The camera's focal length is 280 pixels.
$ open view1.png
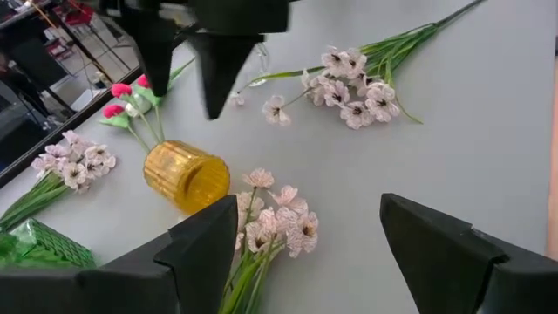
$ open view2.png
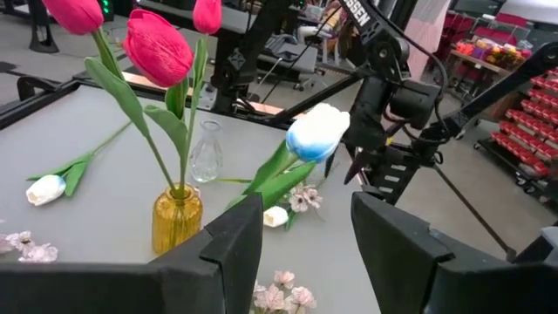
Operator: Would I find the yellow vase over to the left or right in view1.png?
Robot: left
